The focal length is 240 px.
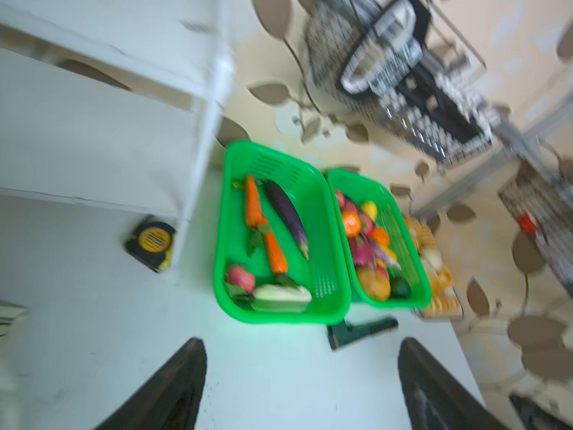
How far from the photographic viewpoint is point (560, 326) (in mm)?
552

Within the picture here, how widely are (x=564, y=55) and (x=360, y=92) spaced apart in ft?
1.709

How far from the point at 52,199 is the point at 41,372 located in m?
0.204

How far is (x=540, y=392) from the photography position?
0.564 m

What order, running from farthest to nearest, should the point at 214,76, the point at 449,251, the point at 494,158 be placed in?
the point at 449,251 > the point at 494,158 > the point at 214,76

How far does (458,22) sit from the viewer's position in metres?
0.412

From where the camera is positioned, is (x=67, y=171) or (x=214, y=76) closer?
(x=214, y=76)

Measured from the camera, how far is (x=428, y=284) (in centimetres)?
60.5

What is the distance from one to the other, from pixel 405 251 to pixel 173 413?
699 millimetres

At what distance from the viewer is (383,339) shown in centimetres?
56.5

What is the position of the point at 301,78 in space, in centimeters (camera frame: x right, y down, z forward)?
(3.3, -25.8, 48.3)

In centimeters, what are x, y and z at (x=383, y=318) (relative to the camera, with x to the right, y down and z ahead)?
(25.2, 24.9, 59.9)

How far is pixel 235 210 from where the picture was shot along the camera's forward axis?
55.2cm

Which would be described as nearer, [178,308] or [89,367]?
[89,367]

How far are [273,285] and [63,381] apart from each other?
29.5 cm

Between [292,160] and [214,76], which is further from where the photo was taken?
[292,160]

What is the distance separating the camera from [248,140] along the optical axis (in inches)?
23.15

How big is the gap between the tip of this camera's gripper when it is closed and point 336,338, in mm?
446

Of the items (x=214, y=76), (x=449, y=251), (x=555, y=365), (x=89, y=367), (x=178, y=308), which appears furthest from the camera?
(x=449, y=251)

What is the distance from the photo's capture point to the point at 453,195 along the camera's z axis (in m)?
0.824

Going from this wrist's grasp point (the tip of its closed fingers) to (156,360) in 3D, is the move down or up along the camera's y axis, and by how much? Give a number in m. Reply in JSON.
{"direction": "down", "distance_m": 0.148}

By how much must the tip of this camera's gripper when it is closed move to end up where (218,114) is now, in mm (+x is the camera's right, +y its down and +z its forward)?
(-64, -132, 118)

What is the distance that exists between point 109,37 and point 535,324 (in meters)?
0.973

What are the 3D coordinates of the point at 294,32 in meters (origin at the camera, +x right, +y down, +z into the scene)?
(0.016, -0.299, 0.420)

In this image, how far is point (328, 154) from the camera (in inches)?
25.62

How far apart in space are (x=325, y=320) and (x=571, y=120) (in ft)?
2.614

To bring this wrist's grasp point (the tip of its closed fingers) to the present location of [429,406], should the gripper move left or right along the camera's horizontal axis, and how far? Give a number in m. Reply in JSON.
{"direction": "right", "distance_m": 0.038}
